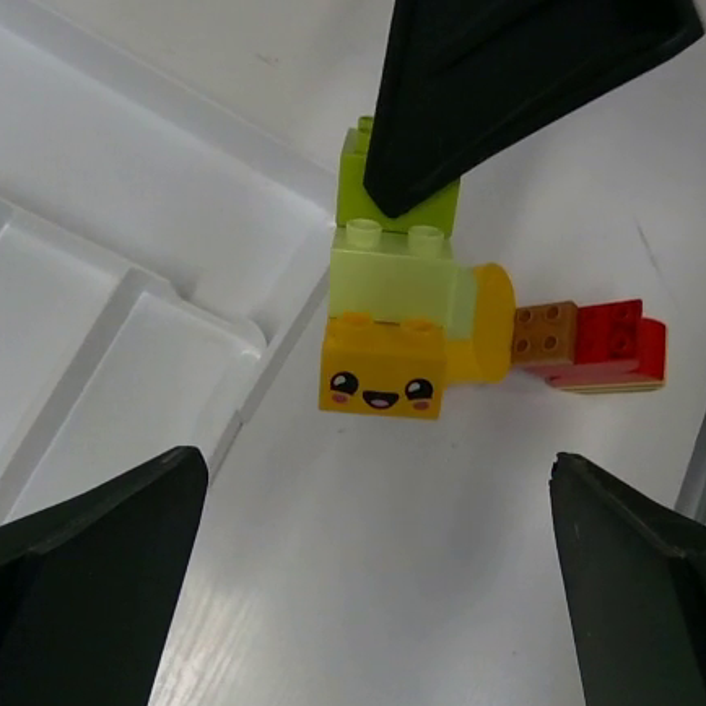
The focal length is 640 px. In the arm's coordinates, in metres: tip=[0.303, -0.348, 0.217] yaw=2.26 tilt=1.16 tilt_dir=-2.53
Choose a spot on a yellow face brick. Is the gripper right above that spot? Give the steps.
Yellow face brick: at (383, 370)
Where the gripper would land: (322, 525)
Offset right in the image ~ 0.002 m
Offset up in the image ~ 0.023 m
Image right, in the arm's axes = (cos(yaw), sin(yaw)) = (cos(2.26), sin(2.26)) = (-0.636, 0.772)
Image up, in the arm's axes = (-sin(yaw), cos(yaw)) = (-0.772, -0.636)
Move = offset right * image right + offset up * image up = 0.002 * (-0.636, 0.772) + 0.023 * (-0.772, -0.636) = (-0.019, -0.013) m
Target = tip + move = (0.303, -0.348) + (-0.019, -0.013) = (0.284, -0.361) m
Length of the move = sqrt((-0.019)**2 + (-0.013)**2) = 0.023 m
Lined up (within 0.02 m)? 0.023 >= 0.02, so no
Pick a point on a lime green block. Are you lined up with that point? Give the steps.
Lime green block: at (392, 277)
Where the gripper would land: (322, 525)
Offset right in the image ~ 0.004 m
Offset up in the image ~ 0.046 m
Image right, in the arm's axes = (cos(yaw), sin(yaw)) = (cos(2.26), sin(2.26)) = (-0.636, 0.772)
Image up, in the arm's axes = (-sin(yaw), cos(yaw)) = (-0.772, -0.636)
Move = offset right * image right + offset up * image up = 0.004 * (-0.636, 0.772) + 0.046 * (-0.772, -0.636) = (-0.038, -0.026) m
Target = tip + move = (0.303, -0.348) + (-0.038, -0.026) = (0.265, -0.374) m
Length of the move = sqrt((-0.038)**2 + (-0.026)**2) = 0.046 m
Lined up (within 0.02 m)? 0.046 >= 0.02, so no
